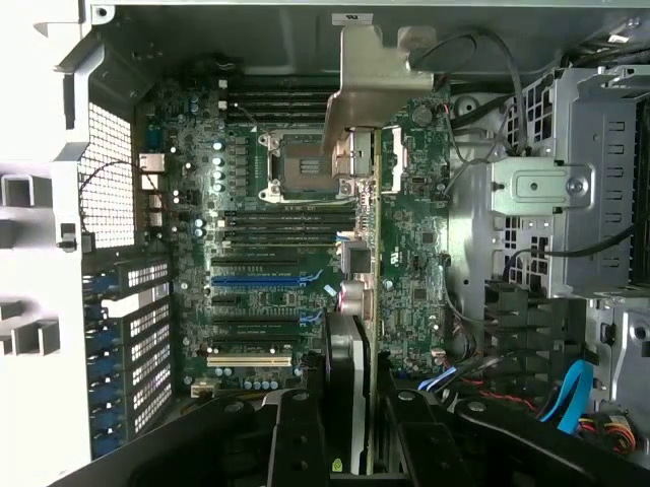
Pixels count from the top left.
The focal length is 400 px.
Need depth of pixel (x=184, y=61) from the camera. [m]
Estimated at 0.37m.

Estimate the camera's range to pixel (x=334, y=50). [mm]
About 347mm.

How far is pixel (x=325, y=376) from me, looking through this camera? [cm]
That's 13cm.

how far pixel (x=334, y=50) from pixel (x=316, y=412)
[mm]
Somewhere around 329mm.

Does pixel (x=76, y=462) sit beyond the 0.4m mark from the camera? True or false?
False

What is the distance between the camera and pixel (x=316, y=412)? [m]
It's roughly 0.10m from the lens.

